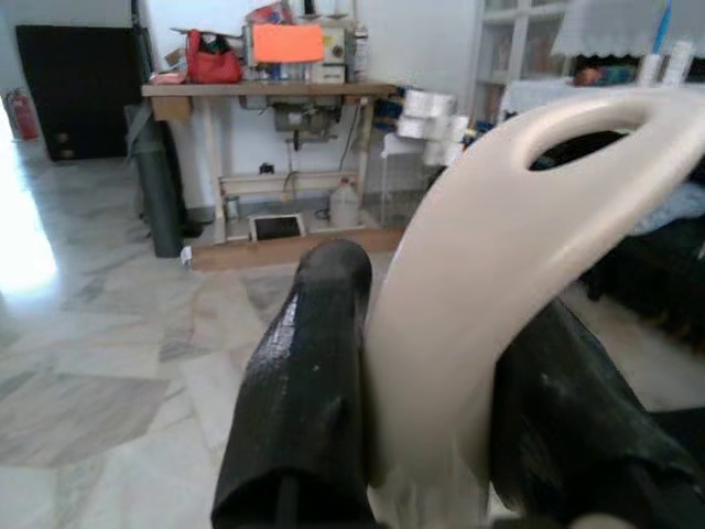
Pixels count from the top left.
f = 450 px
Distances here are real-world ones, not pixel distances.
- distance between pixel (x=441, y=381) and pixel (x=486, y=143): 3.6 centimetres
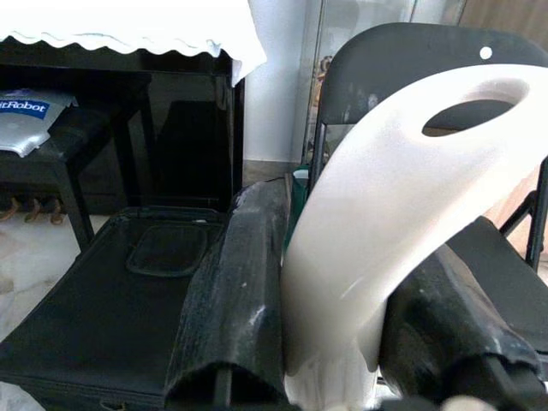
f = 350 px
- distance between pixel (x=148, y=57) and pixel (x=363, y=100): 40.0 centimetres
